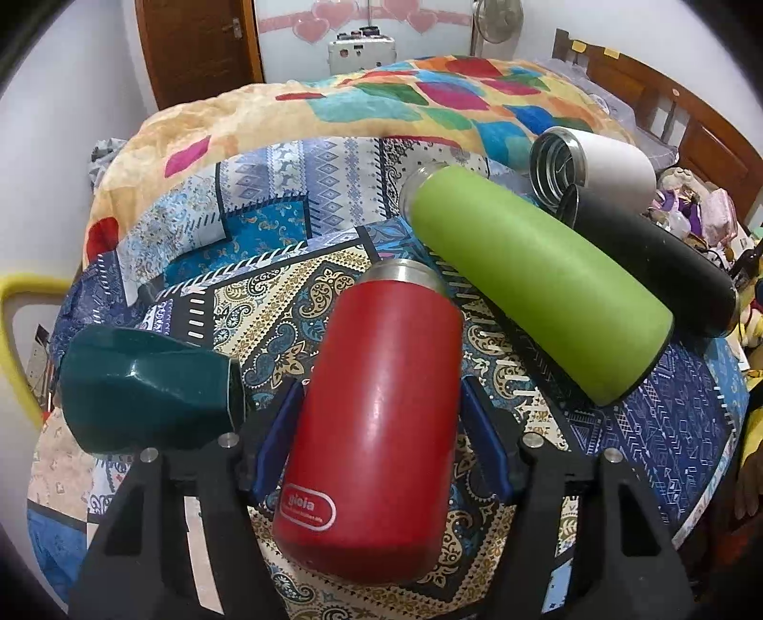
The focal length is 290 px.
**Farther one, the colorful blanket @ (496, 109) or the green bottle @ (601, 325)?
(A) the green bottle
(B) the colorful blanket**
(B) the colorful blanket

